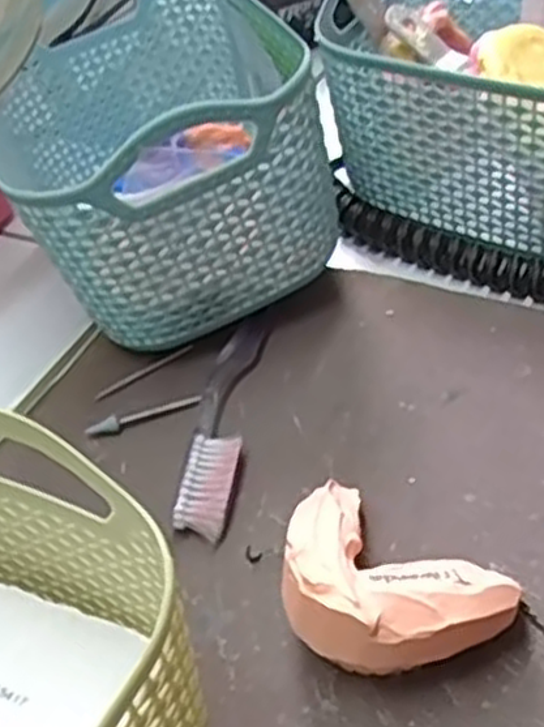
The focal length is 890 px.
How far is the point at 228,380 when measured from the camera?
33.2 centimetres

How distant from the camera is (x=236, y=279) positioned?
12.92 inches

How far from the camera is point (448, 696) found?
239mm

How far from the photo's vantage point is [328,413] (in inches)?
12.57

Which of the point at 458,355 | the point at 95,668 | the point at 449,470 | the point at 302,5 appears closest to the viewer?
the point at 95,668

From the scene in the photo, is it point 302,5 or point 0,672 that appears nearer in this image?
point 0,672

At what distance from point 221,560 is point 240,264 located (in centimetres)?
10.7

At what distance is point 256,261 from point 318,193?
34 mm

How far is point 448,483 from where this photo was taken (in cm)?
29.1

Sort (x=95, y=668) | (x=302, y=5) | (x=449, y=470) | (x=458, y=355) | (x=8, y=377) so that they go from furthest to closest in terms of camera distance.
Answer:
(x=302, y=5) > (x=8, y=377) > (x=458, y=355) > (x=449, y=470) > (x=95, y=668)

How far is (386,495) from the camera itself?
291 millimetres

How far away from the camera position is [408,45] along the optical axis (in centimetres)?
37.0

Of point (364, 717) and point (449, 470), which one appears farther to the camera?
point (449, 470)

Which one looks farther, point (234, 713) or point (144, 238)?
point (144, 238)

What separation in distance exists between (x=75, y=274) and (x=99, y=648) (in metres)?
0.14

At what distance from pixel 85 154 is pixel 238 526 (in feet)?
0.76

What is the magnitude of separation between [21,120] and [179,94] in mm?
77

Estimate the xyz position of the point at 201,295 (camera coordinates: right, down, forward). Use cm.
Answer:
(-2.6, -2.5, 32.7)

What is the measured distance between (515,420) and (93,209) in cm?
15.8

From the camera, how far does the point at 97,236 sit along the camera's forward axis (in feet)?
0.98

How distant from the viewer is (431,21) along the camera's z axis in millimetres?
389

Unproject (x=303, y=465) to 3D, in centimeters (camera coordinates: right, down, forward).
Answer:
(1.1, 3.5, 30.4)

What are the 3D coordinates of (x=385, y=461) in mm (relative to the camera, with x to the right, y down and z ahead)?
(39, 33, 301)
